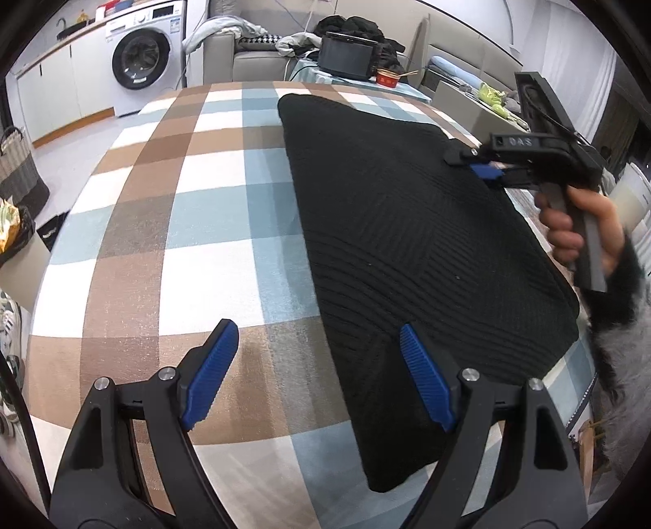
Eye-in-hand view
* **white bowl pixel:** not found
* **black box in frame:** yes
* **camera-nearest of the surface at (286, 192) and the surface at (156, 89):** the surface at (286, 192)
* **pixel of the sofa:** (252, 57)
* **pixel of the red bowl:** (389, 76)
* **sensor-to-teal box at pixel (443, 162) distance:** can't see any teal box
